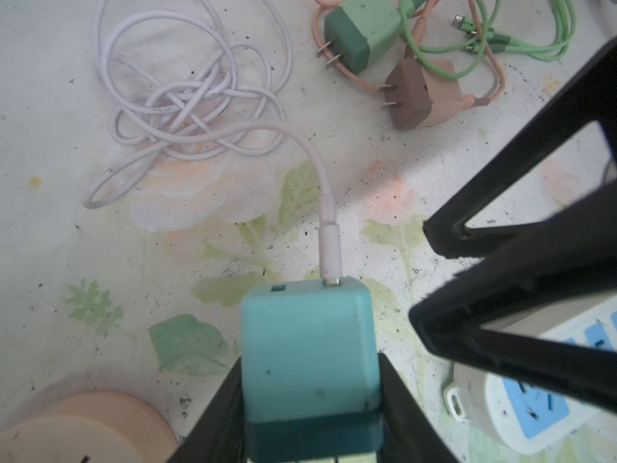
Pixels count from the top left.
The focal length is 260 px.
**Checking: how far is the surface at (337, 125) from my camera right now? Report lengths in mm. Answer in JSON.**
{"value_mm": 199}

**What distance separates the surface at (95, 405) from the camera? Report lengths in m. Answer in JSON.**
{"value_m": 0.132}

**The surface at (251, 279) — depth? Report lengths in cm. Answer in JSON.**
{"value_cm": 17.0}

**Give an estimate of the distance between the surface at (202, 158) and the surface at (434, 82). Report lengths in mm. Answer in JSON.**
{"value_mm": 171}

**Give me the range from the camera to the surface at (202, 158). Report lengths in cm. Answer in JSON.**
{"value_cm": 18.0}

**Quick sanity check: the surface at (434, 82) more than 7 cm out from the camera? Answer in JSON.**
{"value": true}

